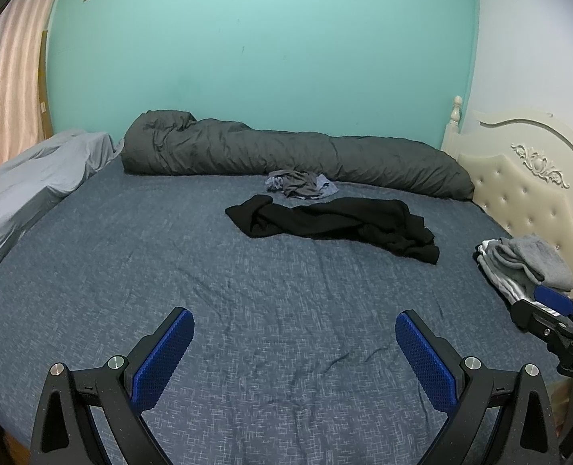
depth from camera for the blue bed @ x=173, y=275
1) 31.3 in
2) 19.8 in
2)
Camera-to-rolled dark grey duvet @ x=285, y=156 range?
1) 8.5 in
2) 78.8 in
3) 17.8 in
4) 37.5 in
4)
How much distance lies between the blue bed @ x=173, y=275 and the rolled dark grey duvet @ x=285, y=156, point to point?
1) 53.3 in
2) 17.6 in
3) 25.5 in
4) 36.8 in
3)
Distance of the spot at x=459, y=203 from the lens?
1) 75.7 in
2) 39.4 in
2)
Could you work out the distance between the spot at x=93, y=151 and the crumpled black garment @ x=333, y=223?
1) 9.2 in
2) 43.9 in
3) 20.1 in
2)
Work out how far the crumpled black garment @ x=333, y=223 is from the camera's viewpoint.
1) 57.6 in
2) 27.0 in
2)
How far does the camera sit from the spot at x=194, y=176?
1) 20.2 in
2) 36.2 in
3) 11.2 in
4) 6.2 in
2)
